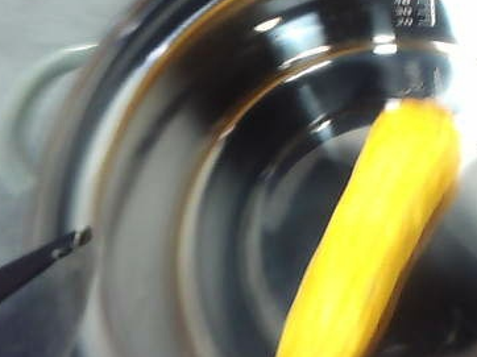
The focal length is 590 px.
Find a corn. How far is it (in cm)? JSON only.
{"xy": [403, 177], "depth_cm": 23.2}
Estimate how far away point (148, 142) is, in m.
0.240
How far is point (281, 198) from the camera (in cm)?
29.6
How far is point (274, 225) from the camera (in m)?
0.291
